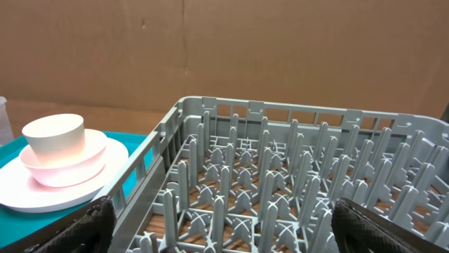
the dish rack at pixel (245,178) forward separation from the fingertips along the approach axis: 0.224m
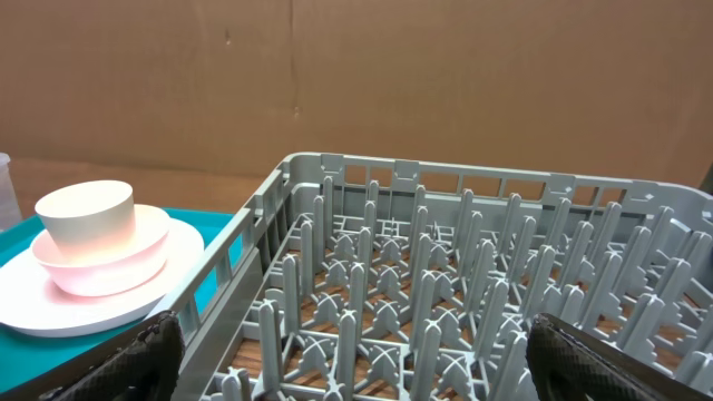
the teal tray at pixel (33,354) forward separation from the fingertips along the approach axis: 0.139m
